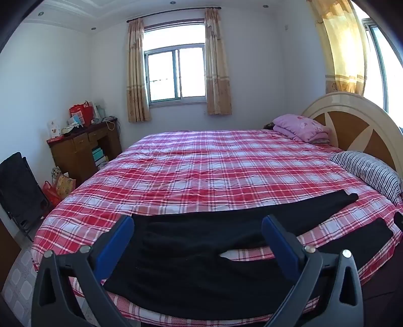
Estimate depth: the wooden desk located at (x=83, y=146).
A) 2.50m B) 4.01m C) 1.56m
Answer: C
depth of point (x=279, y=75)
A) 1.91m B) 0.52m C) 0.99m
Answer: A
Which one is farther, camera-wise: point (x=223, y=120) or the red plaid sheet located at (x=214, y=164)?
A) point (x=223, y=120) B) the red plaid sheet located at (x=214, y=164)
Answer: A
